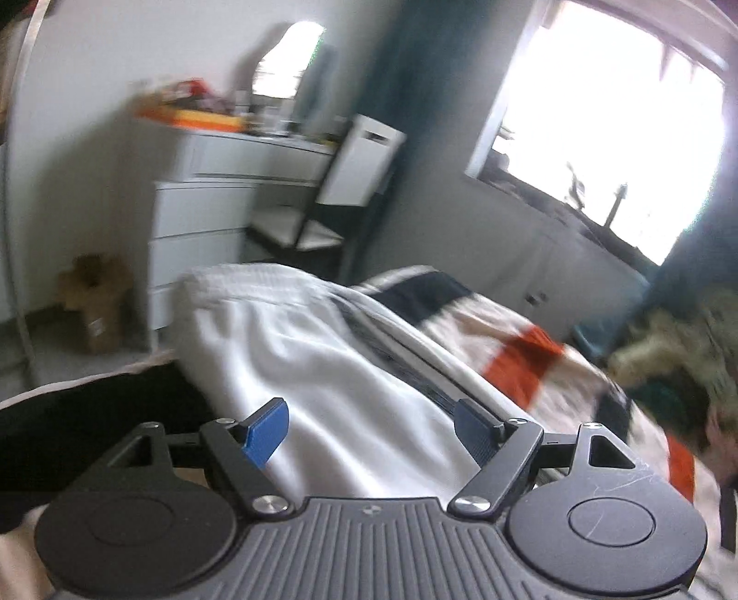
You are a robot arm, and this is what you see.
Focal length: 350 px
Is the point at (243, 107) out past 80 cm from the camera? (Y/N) Y.
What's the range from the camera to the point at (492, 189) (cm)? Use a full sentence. Along the camera's viewing axis, the point at (492, 189) is 161.8 cm out.
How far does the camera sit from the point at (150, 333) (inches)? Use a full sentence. The point at (150, 333) lies at roughly 41.0 in from the camera.
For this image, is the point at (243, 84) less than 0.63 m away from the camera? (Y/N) N.
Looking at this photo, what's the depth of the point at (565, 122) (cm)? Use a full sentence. From the viewpoint of this photo, the point at (565, 122) is 143.3 cm away.
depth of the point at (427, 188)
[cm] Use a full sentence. Relative to the camera, the point at (427, 188) sits at a depth of 178.7 cm.
